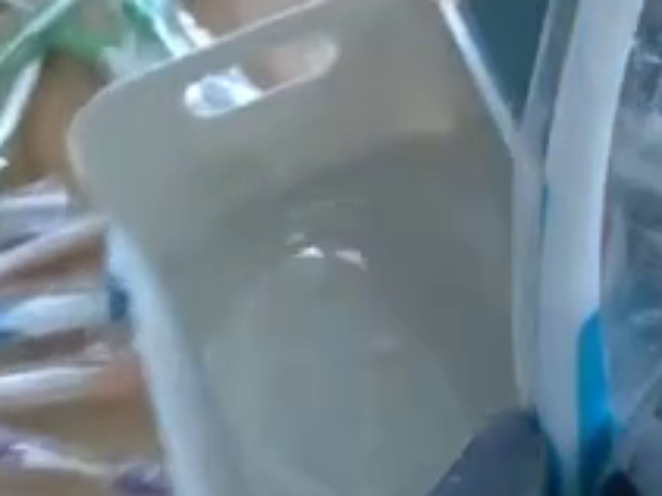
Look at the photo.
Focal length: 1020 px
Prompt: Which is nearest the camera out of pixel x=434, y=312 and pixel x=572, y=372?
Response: Pixel x=572, y=372.

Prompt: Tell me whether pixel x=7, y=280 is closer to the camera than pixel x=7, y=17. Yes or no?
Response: Yes.

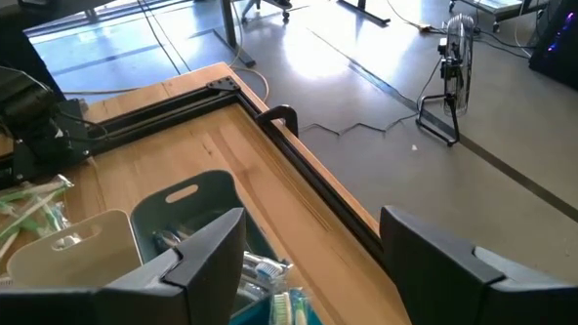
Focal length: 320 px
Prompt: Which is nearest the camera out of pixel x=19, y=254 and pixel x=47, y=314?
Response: Pixel x=47, y=314.

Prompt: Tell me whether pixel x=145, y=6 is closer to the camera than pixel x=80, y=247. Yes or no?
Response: No.

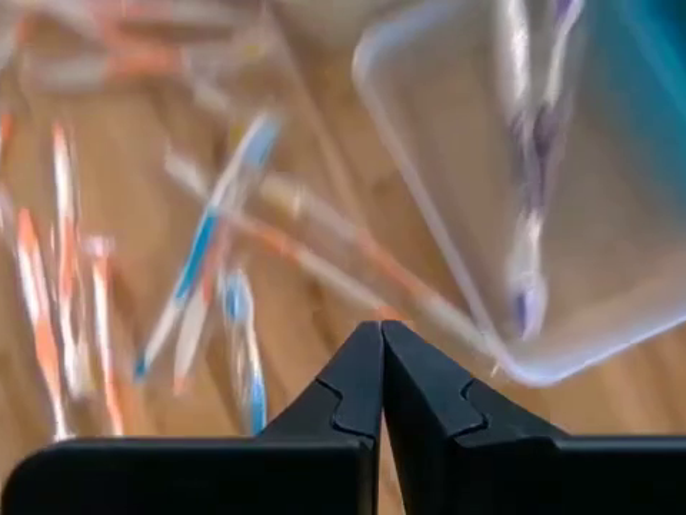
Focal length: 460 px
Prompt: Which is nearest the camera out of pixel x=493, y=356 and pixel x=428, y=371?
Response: Pixel x=428, y=371.

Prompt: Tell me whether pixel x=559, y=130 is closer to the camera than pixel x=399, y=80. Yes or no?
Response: Yes.

